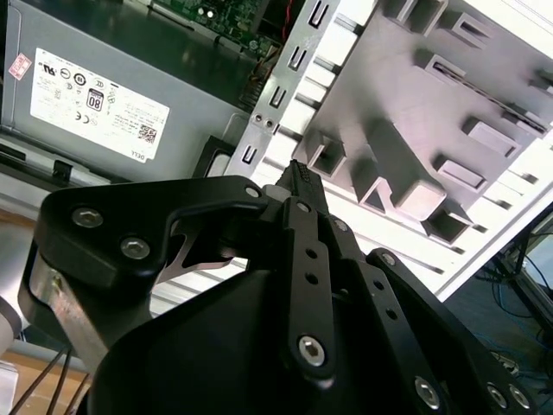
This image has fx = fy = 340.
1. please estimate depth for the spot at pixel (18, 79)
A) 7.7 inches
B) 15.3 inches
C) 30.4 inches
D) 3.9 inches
A) 7.7 inches
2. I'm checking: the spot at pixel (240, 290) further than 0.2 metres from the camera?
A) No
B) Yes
A) No
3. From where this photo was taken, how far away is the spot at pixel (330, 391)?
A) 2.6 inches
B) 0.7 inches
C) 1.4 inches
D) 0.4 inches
A) 2.6 inches
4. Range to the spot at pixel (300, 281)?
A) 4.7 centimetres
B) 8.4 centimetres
B) 8.4 centimetres
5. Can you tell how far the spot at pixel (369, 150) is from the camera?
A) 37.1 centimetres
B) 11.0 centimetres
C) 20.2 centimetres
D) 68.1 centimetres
A) 37.1 centimetres
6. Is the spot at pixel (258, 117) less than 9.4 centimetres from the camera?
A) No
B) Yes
A) No
